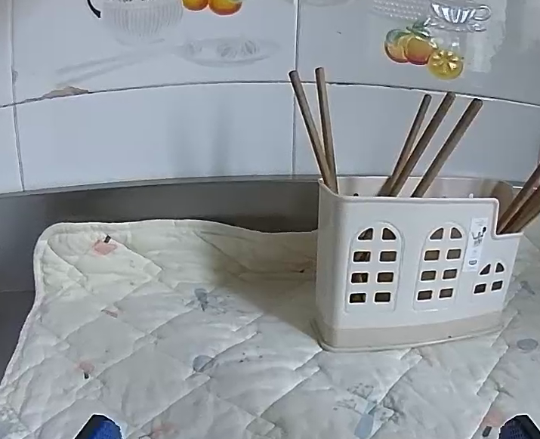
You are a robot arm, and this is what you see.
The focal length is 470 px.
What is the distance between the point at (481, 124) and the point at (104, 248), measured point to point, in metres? About 0.48 metres.
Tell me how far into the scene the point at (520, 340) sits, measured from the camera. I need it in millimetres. About 404 millimetres.
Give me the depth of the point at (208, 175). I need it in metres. About 0.54 metres.
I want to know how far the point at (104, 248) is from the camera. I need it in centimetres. About 51 centimetres.
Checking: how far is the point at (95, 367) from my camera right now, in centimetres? About 37 centimetres.
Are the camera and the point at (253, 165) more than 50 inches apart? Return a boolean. False
